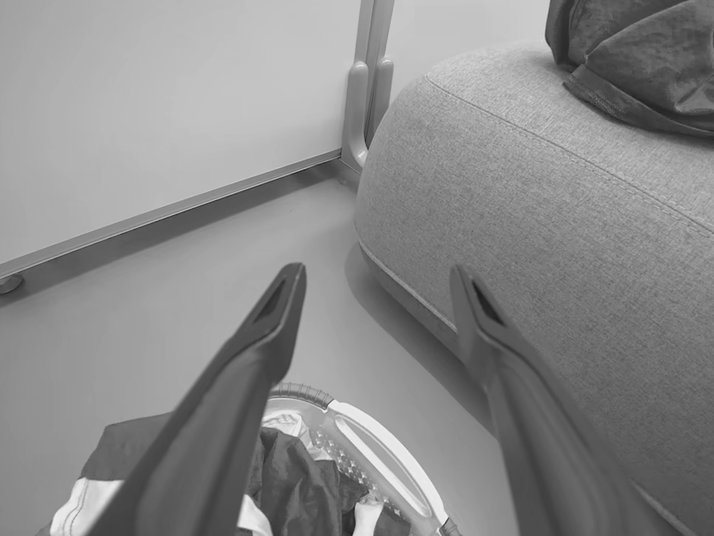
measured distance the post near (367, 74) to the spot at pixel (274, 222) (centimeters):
29.9
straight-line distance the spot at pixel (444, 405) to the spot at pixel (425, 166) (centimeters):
29.8
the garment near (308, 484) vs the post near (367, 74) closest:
garment
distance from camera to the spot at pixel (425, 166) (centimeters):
34.3
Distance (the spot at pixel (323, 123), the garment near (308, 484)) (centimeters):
55.5
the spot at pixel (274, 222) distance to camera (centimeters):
63.8
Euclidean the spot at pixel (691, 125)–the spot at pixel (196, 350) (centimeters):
53.6
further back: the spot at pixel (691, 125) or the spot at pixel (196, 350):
spot at pixel (196, 350)
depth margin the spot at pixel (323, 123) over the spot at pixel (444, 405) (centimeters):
17.3
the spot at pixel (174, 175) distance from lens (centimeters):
50.0
